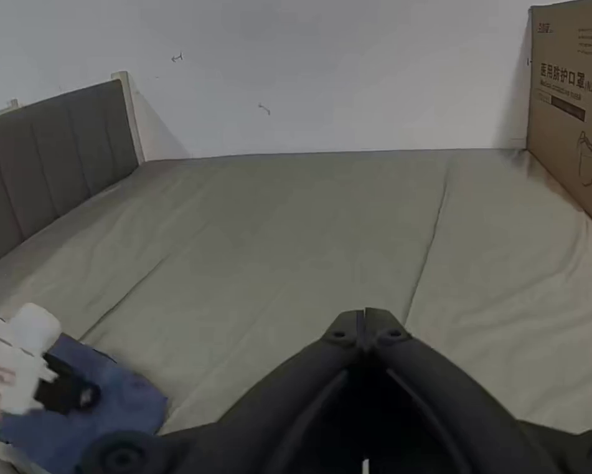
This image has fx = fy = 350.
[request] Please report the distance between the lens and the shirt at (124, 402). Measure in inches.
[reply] approximately 15.9 in
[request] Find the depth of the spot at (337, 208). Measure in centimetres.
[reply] approximately 81.9 cm
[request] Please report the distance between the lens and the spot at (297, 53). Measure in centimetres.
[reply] approximately 107.0 cm
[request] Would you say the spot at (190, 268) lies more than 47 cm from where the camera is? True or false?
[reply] true
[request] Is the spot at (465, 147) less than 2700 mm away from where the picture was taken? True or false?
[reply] true
